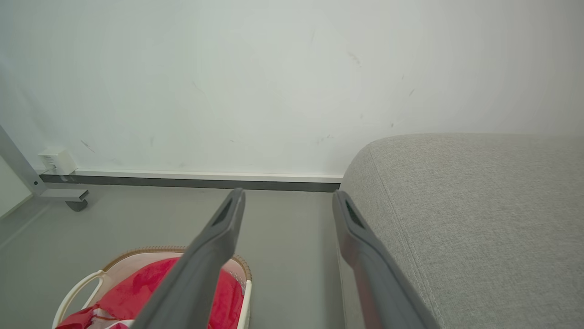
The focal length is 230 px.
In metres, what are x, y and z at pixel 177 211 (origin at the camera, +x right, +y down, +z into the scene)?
(-0.388, 0.102, 0.751)

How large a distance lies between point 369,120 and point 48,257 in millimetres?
1023

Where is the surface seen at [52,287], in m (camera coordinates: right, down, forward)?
(-0.625, 0.278, 0.541)

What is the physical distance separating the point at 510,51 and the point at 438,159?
457 mm

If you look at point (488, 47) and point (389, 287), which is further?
point (488, 47)

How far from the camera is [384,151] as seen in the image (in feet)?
1.232

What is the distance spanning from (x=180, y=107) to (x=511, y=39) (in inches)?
34.37

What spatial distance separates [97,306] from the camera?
36.8 cm

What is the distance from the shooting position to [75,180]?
85.7cm

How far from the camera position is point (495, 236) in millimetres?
204

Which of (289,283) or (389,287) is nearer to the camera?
(389,287)

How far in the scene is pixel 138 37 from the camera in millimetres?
557

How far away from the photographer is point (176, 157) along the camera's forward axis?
77.7 centimetres

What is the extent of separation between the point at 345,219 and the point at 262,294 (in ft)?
1.690

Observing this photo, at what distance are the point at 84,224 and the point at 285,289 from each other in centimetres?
70.8

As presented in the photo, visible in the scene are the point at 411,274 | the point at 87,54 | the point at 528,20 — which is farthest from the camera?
the point at 87,54

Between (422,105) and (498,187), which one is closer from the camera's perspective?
(498,187)

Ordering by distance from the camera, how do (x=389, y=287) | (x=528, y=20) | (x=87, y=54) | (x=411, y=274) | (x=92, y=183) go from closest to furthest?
(x=389, y=287) < (x=411, y=274) < (x=528, y=20) < (x=87, y=54) < (x=92, y=183)

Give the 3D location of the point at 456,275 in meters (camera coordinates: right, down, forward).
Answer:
(0.146, 0.084, 0.193)

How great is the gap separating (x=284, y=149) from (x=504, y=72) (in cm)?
61.3

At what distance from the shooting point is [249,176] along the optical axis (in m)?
0.790

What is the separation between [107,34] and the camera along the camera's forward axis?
0.556m

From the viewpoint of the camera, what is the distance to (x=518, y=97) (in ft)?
1.833
